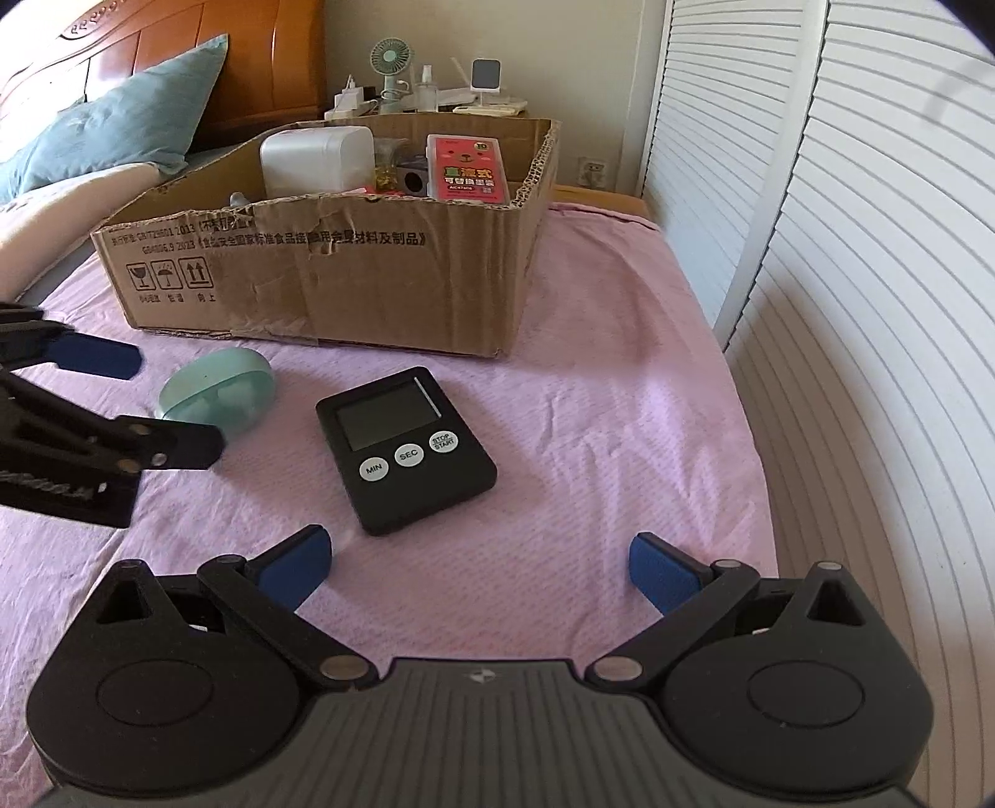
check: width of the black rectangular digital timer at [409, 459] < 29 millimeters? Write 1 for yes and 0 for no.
0
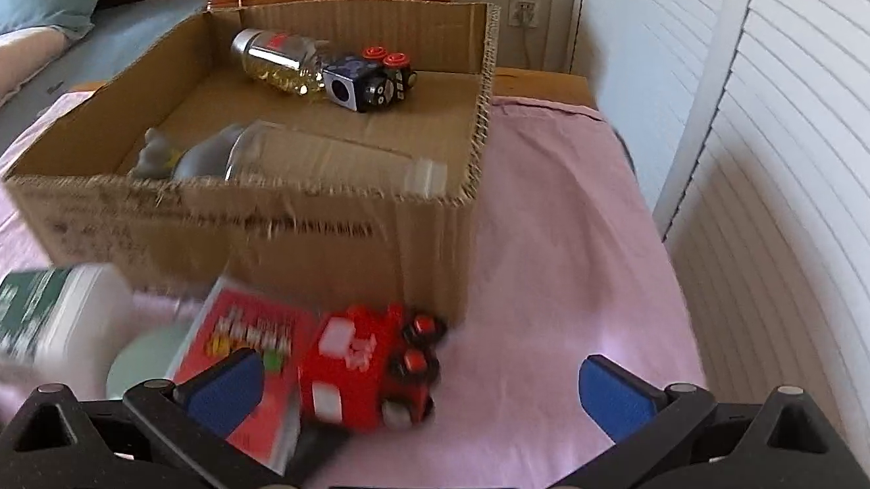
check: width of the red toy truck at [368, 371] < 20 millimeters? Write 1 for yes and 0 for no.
0
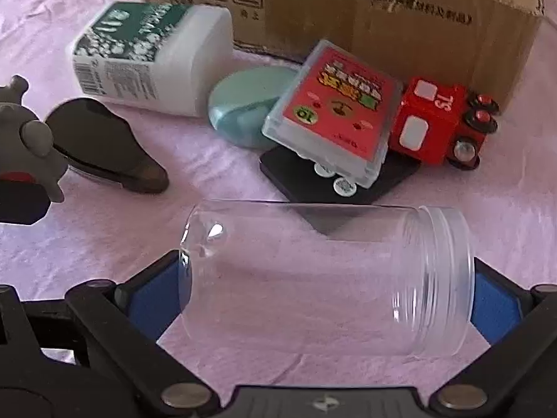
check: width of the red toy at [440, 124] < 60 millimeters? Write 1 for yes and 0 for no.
1
